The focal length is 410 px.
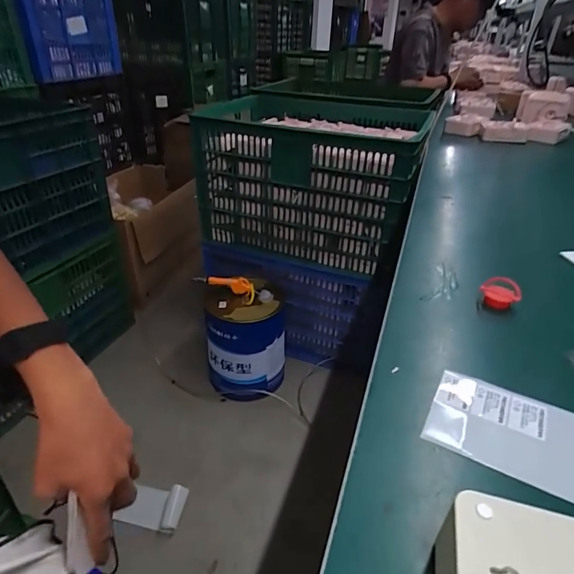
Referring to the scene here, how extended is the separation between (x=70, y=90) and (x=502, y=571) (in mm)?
1657

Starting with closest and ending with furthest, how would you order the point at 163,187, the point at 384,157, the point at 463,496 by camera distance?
the point at 463,496 < the point at 384,157 < the point at 163,187

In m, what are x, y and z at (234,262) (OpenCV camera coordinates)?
(-0.168, -0.080, 1.324)

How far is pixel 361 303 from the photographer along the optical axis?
4.066 feet

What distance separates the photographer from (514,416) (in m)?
0.360

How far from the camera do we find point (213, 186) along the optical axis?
1193mm

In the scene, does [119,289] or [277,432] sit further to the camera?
[119,289]

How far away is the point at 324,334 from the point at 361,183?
1.668 ft

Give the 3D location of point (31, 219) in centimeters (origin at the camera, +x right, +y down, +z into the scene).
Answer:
(-66.5, -17.6, 107.3)

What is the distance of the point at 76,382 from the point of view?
1.175ft

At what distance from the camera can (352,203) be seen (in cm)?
108.6

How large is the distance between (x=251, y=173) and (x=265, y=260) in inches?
10.52

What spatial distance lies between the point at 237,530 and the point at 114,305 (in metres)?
0.855

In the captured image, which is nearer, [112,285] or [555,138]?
[555,138]

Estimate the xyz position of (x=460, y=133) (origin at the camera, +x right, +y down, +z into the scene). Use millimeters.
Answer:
(513, -454, 1217)

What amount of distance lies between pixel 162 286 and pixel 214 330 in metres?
0.485

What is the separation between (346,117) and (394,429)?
1163 millimetres

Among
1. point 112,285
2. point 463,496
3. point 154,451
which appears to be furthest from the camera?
point 112,285

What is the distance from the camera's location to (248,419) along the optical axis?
1194 millimetres

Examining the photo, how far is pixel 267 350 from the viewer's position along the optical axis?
1.176 meters

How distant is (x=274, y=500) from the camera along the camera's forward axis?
3.295 ft

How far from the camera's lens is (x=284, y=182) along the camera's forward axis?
3.671 feet

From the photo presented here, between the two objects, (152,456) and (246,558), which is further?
(152,456)
